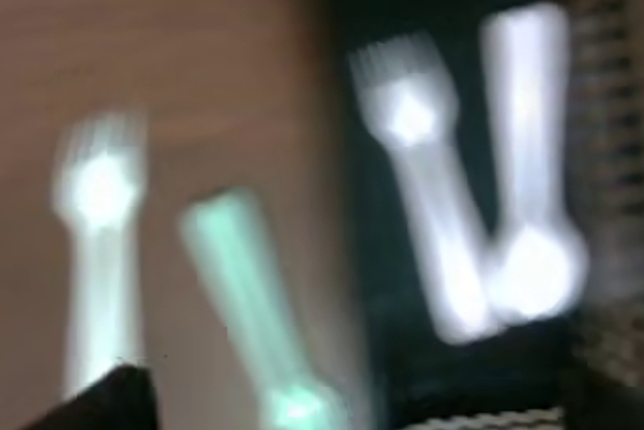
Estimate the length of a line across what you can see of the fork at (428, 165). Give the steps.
Real size ≈ 15.9 cm
Opposite edges: (387, 41), (485, 335)
Size in the image = sqrt((485 - 387)^2 + (335 - 41)^2) = 310 px
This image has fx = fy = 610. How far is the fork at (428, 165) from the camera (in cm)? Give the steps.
Depth = focal length * real size / size in the image = 610 * 15.9 / 310 = 31.3 cm
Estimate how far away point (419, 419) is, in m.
0.314
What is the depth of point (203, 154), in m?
0.317
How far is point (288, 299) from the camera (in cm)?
31.5
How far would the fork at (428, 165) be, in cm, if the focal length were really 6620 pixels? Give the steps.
Depth = focal length * real size / size in the image = 6620 * 15.9 / 310 = 339.5 cm
